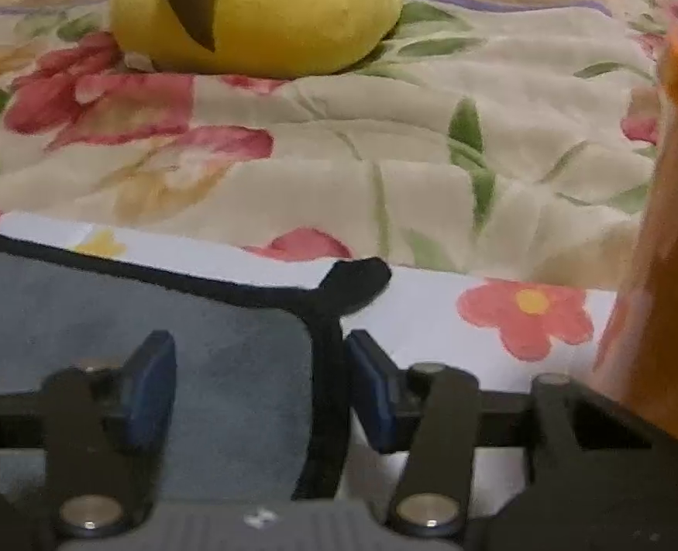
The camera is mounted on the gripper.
Q1. Please tell me the depth of the point at (x=313, y=249) as seen from the camera. Reply in plain English.
A1. The camera is 27.0 cm from the point at (x=313, y=249).

Q2. Could you tell me how far apart the point at (x=576, y=398) and the point at (x=313, y=249) really are? Reply in plain English.
A2. Estimated: 19.2 cm.

Q3. the depth at the point at (x=261, y=291)? Reply in plain English.
A3. It's about 20.4 cm away.

Q4. Need depth of the point at (x=480, y=142) from the camera. Reply in plain English.
A4. The depth is 35.2 cm.

Q5. Need to know the nearer one: the point at (x=576, y=398) or the point at (x=676, y=544). Reply in plain English.
A5. The point at (x=676, y=544) is nearer the lens.

Q6. The point at (x=169, y=318) is how far from the camera? Reply in plain English.
A6. Looks like 19.0 cm.

Q7. How far away from the viewer does the point at (x=464, y=321) sit? Reply in plain English.
A7. Approximately 21.1 cm.

Q8. Please determine how far apart the point at (x=261, y=291) and the point at (x=464, y=321) are. Reply in plain English.
A8. I'd say 7.6 cm.

